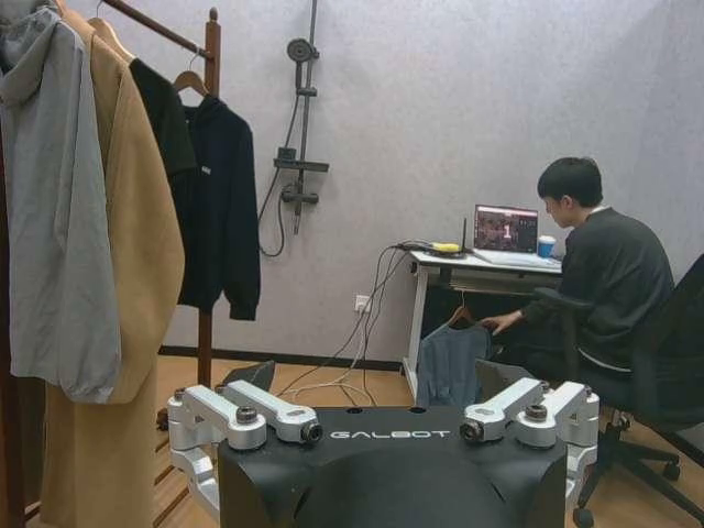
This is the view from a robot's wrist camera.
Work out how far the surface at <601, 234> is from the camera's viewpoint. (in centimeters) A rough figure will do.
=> 145
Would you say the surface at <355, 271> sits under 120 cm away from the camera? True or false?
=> False
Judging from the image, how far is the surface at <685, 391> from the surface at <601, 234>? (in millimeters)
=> 542
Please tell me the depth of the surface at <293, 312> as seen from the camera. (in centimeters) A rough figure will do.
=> 244
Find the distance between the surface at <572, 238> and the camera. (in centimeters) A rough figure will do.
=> 154
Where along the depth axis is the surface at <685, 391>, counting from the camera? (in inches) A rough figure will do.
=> 52
